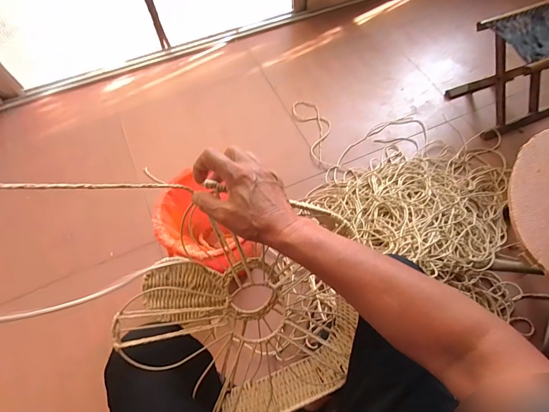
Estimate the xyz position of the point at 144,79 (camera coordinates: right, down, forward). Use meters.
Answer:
(-0.529, -0.520, 1.444)

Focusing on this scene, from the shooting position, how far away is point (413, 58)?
1341 millimetres

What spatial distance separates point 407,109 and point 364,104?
164 mm

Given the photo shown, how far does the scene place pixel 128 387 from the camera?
0.43m

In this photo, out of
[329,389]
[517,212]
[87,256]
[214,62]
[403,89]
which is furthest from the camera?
[214,62]

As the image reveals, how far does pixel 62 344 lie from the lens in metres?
0.87

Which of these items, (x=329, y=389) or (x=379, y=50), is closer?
(x=329, y=389)

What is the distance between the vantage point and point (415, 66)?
1322 mm

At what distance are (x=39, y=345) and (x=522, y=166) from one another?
121.9 centimetres

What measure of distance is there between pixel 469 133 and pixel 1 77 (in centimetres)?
172.7

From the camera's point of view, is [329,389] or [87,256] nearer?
[329,389]

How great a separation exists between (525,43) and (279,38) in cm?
92.5

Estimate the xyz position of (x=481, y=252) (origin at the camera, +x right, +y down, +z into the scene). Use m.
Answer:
(0.563, 0.126, 0.829)

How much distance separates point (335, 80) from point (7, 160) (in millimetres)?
1219

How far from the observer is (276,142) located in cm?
121.7

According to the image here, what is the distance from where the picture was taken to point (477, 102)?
1176 millimetres

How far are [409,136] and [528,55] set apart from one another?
1.289ft

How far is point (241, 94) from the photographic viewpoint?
132.7cm

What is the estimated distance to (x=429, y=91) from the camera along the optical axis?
1228mm

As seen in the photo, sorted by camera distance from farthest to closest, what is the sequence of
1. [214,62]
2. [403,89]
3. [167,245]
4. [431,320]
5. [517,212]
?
[214,62]
[403,89]
[167,245]
[517,212]
[431,320]

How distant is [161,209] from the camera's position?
31.60 inches

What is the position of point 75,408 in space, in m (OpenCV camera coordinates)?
(-0.472, 0.484, 0.793)

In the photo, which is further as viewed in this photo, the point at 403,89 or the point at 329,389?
the point at 403,89
